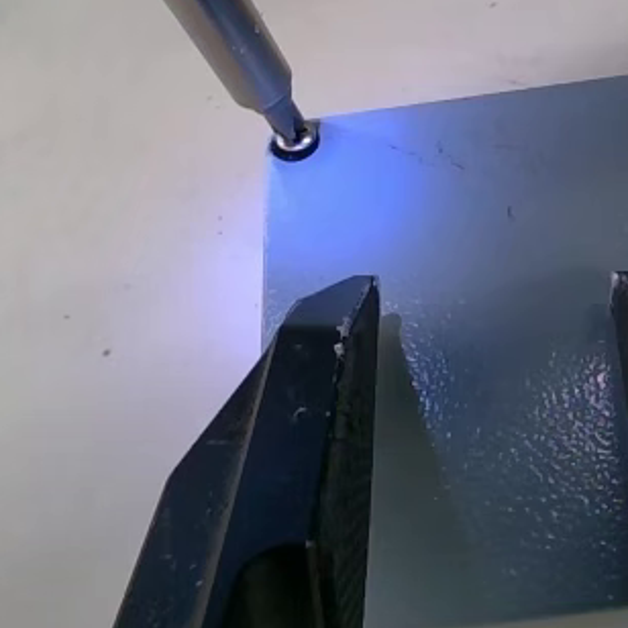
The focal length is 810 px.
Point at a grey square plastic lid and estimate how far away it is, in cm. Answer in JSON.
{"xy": [492, 208], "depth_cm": 11.3}
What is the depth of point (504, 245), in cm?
10.9
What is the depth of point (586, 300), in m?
0.104
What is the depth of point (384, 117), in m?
0.123
